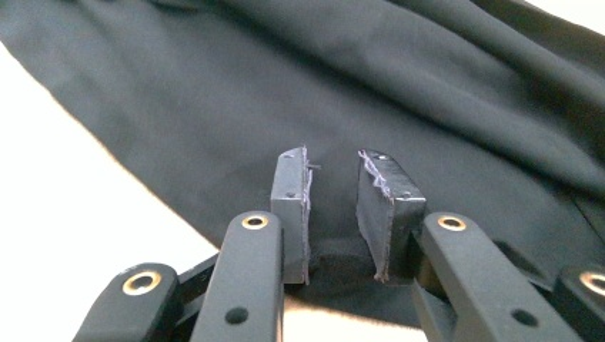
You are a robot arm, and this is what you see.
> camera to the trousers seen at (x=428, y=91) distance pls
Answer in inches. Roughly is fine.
About 6 in.
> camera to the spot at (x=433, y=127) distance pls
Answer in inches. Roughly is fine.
About 6 in.
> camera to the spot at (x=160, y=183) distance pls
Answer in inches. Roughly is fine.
About 5 in.
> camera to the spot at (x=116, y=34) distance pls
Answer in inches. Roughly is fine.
About 6 in.
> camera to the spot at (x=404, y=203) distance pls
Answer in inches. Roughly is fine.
About 3 in.
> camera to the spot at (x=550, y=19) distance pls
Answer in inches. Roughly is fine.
About 7 in.
